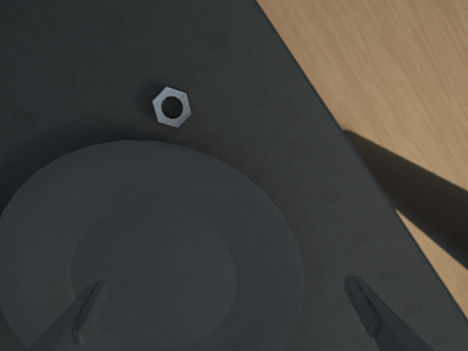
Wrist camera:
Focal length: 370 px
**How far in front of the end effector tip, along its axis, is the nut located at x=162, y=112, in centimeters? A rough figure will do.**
9

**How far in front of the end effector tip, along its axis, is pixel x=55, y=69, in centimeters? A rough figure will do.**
9

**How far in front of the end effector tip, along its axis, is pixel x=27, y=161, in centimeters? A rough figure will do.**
9

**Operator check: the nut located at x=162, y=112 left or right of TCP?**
left

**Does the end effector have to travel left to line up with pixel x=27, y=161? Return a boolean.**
True

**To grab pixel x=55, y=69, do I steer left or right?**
left

